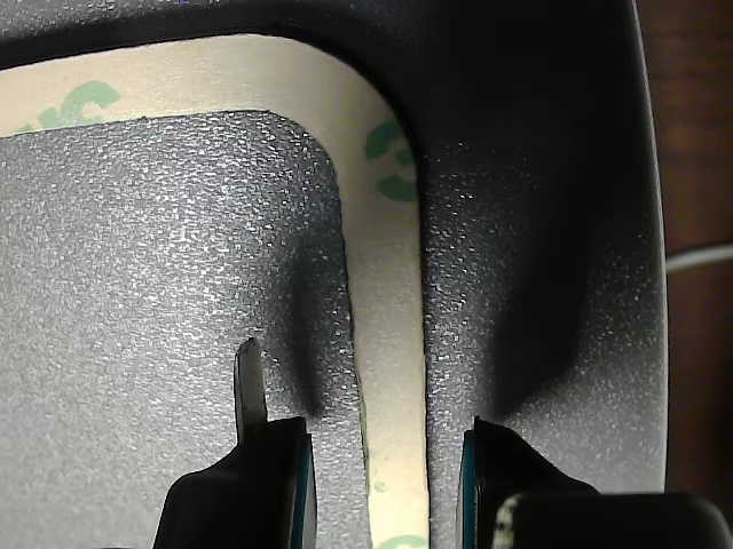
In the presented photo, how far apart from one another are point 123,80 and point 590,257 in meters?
0.070

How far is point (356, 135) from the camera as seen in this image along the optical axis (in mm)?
101

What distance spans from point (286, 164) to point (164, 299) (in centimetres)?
3.1

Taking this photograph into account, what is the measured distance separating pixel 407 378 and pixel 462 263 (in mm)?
21

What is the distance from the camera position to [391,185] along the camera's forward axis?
0.105m

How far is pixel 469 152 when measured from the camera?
10.3cm

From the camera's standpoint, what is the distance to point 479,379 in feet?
0.408

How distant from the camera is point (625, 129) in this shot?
0.100 meters

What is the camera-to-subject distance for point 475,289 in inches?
4.53

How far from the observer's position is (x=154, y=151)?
10.4 centimetres

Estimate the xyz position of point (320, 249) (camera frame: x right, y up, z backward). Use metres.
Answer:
(-0.008, 0.006, -0.112)

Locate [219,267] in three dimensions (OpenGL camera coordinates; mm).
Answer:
(-24, 4, -115)

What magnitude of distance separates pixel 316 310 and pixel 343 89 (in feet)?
0.115

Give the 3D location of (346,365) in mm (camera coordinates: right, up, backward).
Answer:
(-5, -11, -123)

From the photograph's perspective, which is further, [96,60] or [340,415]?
[340,415]

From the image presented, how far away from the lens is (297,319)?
11.9 centimetres

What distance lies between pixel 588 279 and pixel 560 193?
0.049 feet

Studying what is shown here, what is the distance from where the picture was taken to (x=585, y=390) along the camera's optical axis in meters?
0.125

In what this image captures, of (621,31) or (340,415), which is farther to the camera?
(340,415)

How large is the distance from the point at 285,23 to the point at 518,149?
1.37 inches
